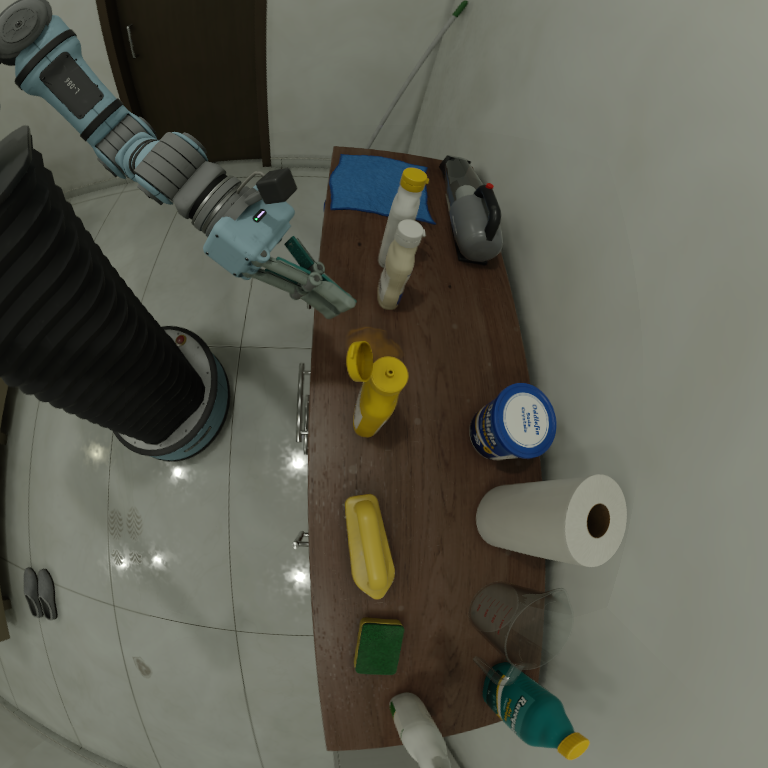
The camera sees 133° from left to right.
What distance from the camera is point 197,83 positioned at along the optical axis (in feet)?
3.646

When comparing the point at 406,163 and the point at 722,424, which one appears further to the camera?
the point at 406,163

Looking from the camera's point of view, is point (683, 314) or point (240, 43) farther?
point (240, 43)

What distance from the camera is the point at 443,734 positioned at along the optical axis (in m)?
0.358

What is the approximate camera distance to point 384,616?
0.433 m

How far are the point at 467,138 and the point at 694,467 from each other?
44.08 inches

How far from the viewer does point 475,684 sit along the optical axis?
0.405 m

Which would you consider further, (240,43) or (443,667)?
(240,43)

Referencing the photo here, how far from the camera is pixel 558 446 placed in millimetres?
535

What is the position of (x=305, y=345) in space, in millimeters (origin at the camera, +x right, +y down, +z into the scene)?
(-342, -168, 1406)

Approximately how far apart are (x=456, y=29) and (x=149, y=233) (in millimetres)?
1925

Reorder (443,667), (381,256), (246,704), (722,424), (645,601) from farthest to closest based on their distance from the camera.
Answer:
(246,704), (381,256), (443,667), (645,601), (722,424)

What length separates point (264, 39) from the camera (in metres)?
0.911

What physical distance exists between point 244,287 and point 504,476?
1.411 m

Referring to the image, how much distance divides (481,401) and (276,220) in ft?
1.476

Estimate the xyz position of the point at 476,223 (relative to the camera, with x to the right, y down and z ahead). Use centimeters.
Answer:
(18.6, -32.3, 59.3)

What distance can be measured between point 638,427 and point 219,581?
1405 millimetres

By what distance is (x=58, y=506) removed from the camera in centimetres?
93.6

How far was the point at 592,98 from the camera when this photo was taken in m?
0.341

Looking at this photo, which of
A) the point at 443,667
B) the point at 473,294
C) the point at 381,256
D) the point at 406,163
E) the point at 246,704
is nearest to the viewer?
the point at 443,667

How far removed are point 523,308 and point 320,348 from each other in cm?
43.6

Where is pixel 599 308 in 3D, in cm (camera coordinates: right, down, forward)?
(34.0, -11.9, 43.5)

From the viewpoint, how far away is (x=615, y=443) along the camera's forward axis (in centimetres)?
39.8
